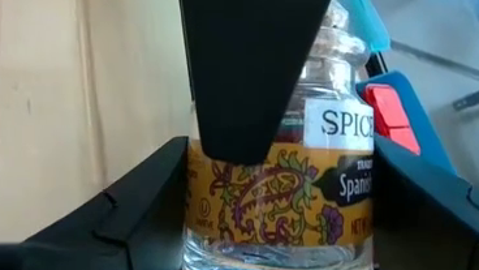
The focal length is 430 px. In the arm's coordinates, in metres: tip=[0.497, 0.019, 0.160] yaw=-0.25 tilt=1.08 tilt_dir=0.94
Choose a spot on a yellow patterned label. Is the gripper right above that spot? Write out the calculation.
Yellow patterned label: at (257, 196)
Where the gripper would land: (284, 158)
Error right in the image ≈ -0.020 m
Error up in the image ≈ -0.020 m
Image right, in the arm's axes = (cos(yaw), sin(yaw)) = (cos(-0.25), sin(-0.25)) = (0.969, -0.247)
Image up, in the arm's axes = (-sin(yaw), cos(yaw)) = (0.247, 0.969)
Move = error right × image right + error up × image up = -0.020 × (0.969, -0.247) + (-0.020) × (0.247, 0.969) = (-0.024, -0.014) m
Target = tip + move = (0.497, 0.019) + (-0.024, -0.014) = (0.473, 0.005) m
Length of the move = √((-0.024)² + (-0.014)²) = 0.028 m
Lined up (within 0.02 m)? 0.028 ≥ 0.02, so no
